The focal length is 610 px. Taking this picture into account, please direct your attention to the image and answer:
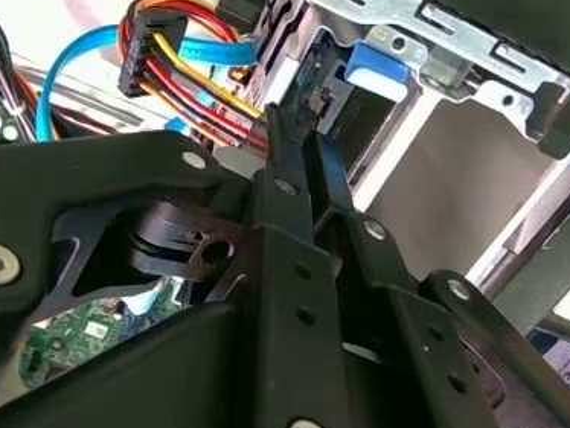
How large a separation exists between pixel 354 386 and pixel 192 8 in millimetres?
128

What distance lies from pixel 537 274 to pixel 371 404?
0.382ft

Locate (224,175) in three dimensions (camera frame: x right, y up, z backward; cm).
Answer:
(-1.2, 0.7, -11.5)

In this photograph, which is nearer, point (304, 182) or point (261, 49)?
point (304, 182)

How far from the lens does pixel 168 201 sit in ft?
0.339

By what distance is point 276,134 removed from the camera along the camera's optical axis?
0.466 feet

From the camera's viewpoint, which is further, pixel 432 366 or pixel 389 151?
pixel 389 151

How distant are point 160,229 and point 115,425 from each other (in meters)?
0.048

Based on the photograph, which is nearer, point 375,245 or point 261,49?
point 375,245

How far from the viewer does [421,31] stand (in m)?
0.148

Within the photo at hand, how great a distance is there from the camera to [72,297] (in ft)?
0.320

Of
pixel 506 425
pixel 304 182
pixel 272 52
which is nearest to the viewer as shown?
pixel 506 425

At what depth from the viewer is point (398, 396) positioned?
0.291 feet

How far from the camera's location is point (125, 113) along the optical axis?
1.077ft

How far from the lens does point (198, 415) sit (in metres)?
0.070

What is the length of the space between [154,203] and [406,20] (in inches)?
3.18

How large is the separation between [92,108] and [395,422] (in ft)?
0.925

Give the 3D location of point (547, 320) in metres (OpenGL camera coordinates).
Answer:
(0.182, -0.074, -0.432)

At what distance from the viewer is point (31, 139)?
0.858 ft

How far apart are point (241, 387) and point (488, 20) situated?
0.111 metres

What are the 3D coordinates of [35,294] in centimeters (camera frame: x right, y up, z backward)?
(-2.9, -0.9, -6.9)

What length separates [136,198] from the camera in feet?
0.320

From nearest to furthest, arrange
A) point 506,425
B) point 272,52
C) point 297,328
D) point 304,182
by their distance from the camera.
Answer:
point 297,328 → point 506,425 → point 304,182 → point 272,52
